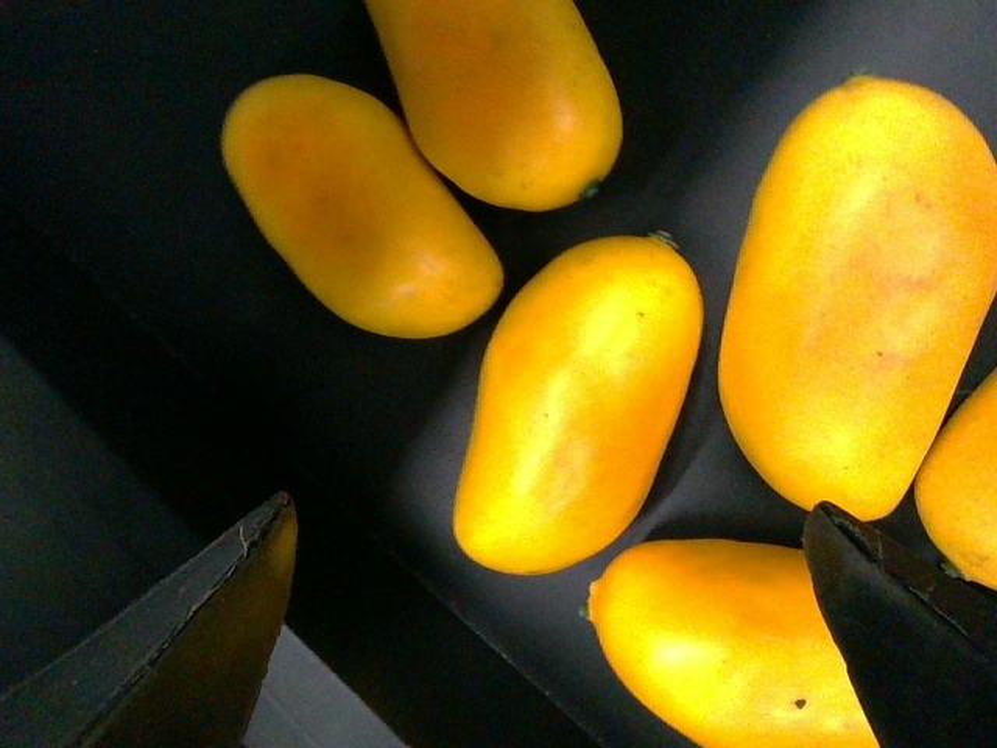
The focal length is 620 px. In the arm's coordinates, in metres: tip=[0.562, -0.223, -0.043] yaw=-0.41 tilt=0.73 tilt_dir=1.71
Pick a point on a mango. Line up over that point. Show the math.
Mango: pixel (580, 402)
Spot straight below the gripper: (673, 476)
Error right in the image ≈ -0.018 m
Error up in the image ≈ 0.024 m
Image right, in the arm's axes = (cos(yaw), sin(yaw)) = (cos(-0.41), sin(-0.41)) = (0.917, -0.399)
Image up, in the arm's axes = (-sin(yaw), cos(yaw)) = (0.399, 0.917)
Move = error right × image right + error up × image up = -0.018 × (0.917, -0.399) + 0.024 × (0.399, 0.917) = (-0.007, 0.029) m
Target = tip + move = (0.562, -0.223) + (-0.007, 0.029) = (0.555, -0.194) m
Length of the move = √((-0.007)² + 0.029²) = 0.030 m
Already lined up (within 0.02 m)? 0.030 ≥ 0.02, so no
